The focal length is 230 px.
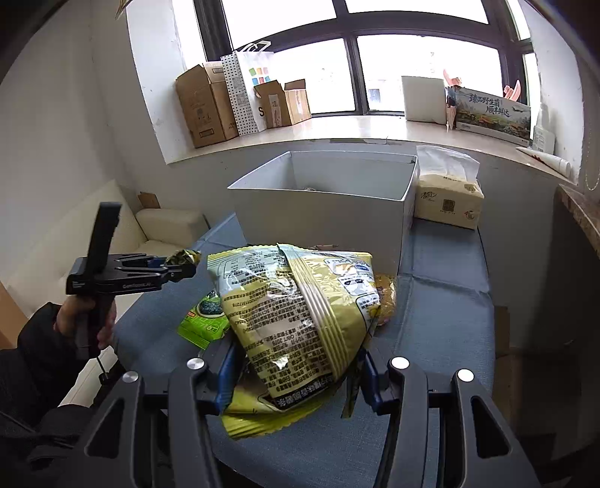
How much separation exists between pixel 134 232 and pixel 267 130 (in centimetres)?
98.7

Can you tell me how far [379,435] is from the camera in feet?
0.528

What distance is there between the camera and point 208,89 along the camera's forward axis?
28.11 inches

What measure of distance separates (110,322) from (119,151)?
133.7 centimetres

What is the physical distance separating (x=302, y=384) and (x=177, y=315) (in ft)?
1.045

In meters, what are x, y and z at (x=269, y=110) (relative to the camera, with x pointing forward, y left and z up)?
(0.829, 0.114, 0.638)

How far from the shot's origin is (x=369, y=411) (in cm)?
18.3

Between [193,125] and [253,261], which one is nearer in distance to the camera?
[253,261]

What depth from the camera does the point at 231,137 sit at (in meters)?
0.883

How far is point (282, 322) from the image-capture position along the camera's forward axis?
0.088 metres

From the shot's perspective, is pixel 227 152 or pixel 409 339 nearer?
pixel 409 339

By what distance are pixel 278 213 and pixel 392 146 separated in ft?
1.076

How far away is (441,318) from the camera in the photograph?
0.786ft

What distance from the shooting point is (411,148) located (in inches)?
16.88

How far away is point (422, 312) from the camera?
255 millimetres

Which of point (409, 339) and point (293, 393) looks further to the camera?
point (409, 339)

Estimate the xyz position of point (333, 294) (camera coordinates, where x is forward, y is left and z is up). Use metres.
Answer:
(0.095, -0.016, -0.015)
